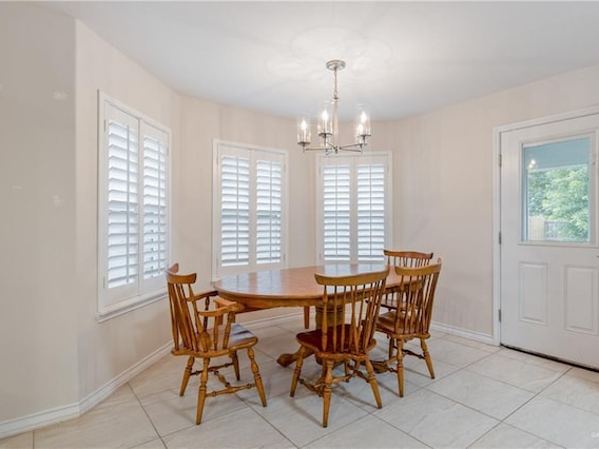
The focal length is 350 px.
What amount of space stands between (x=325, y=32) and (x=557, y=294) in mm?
2775

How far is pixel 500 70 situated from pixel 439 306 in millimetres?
2359

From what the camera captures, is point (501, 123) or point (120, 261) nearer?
point (120, 261)

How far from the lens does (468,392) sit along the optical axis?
235 cm

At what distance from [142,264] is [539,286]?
132 inches

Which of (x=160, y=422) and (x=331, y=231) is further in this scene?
(x=331, y=231)

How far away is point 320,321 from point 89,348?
1562mm

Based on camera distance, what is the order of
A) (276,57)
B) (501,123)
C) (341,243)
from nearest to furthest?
1. (276,57)
2. (501,123)
3. (341,243)

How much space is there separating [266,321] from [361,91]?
2668 mm

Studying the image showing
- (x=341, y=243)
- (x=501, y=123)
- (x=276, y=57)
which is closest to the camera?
(x=276, y=57)

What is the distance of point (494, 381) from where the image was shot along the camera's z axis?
8.25 ft

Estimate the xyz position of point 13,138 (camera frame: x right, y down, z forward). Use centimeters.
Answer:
(-158, -48, 199)

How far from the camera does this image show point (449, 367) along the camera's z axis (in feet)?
9.10

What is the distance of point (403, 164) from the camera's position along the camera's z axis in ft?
13.3

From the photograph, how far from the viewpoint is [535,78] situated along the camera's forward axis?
287 cm

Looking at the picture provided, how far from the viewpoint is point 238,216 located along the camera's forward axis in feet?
12.4

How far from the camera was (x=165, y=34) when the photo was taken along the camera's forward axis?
232 centimetres

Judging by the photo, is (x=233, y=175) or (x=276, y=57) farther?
(x=233, y=175)

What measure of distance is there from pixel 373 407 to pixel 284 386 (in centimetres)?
66

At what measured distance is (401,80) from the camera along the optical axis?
2938 mm

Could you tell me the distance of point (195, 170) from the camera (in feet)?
11.5

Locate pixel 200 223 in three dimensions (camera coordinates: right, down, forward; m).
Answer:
(-0.99, 0.00, 3.54)

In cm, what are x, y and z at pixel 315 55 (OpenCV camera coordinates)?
(12, -122, 251)
